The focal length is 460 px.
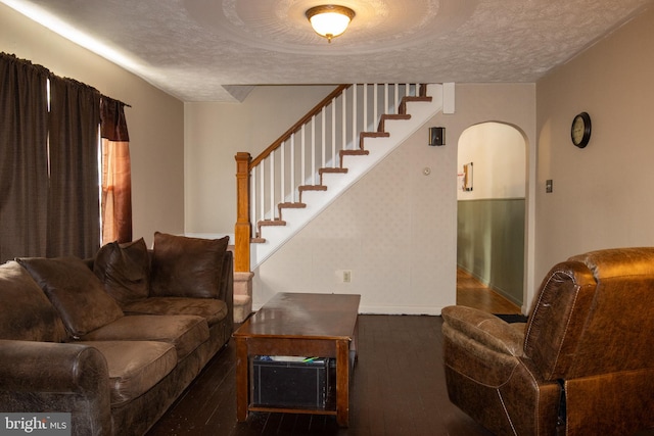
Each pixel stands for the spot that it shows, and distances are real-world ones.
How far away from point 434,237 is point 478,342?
2.93 metres

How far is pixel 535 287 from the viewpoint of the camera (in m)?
5.04

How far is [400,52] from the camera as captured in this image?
3949 mm

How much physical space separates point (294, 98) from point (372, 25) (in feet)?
9.66

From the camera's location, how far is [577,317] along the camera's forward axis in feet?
6.11

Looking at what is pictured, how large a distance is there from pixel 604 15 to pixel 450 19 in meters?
1.04

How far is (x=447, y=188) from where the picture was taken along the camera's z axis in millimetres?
5125

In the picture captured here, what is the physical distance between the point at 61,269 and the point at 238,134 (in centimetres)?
376

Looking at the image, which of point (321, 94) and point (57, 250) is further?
point (321, 94)

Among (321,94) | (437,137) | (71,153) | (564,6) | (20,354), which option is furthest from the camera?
(321,94)

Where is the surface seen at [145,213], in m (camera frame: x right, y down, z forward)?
(-1.95, -0.04, 4.96)

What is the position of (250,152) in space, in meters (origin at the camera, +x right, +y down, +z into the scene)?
(-1.01, -0.87, 6.14)

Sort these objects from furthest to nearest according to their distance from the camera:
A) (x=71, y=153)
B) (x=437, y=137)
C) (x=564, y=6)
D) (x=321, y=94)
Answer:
1. (x=321, y=94)
2. (x=437, y=137)
3. (x=71, y=153)
4. (x=564, y=6)

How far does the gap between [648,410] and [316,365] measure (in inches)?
62.8

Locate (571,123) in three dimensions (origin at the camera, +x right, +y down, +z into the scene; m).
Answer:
(2.20, -0.85, 4.15)

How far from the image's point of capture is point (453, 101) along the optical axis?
5.04m

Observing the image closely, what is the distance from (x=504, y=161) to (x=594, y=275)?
4.68 metres

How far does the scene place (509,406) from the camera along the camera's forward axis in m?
2.12

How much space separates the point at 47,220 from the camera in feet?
10.8

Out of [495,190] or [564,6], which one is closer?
[564,6]

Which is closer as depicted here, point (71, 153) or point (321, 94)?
point (71, 153)

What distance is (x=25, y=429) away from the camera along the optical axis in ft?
6.20

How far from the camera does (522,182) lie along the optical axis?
558 cm
